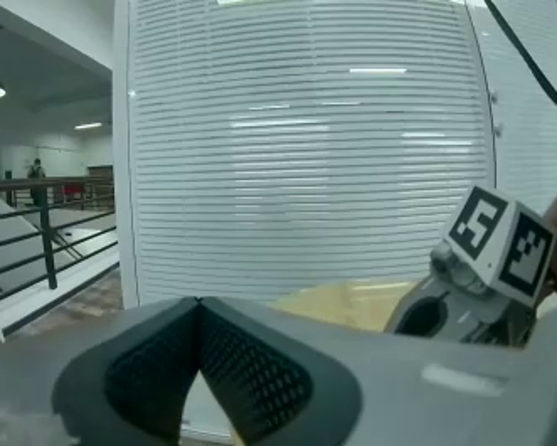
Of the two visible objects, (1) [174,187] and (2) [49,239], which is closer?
(1) [174,187]

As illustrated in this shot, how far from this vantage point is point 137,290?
736mm

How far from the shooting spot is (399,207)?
737 mm

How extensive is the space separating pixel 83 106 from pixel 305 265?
125.03 inches

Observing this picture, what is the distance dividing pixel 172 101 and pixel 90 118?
2.701 m

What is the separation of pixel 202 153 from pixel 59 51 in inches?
92.29

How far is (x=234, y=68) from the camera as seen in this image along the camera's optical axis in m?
0.602

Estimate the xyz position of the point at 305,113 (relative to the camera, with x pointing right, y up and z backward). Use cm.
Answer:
(8.3, 28.2, -65.2)

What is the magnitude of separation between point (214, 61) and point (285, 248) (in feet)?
1.827

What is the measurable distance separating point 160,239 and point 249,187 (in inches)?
12.09

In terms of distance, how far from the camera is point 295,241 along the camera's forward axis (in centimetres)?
73.7

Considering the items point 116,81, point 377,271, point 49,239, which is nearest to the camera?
point 116,81

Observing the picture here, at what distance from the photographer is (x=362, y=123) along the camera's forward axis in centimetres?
67.2

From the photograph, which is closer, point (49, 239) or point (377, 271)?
point (377, 271)

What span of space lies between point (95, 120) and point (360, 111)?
3011 millimetres

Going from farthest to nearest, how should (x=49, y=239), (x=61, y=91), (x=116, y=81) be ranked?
(x=61, y=91), (x=49, y=239), (x=116, y=81)

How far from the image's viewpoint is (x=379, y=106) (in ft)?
2.180

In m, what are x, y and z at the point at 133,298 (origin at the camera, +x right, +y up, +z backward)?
(-0.448, -0.269, -0.743)

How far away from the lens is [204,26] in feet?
1.833

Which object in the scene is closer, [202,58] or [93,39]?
[202,58]

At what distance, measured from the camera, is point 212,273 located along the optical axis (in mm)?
743

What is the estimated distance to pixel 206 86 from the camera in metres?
0.606

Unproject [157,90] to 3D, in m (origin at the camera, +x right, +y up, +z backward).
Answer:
(-0.325, 0.373, -0.590)
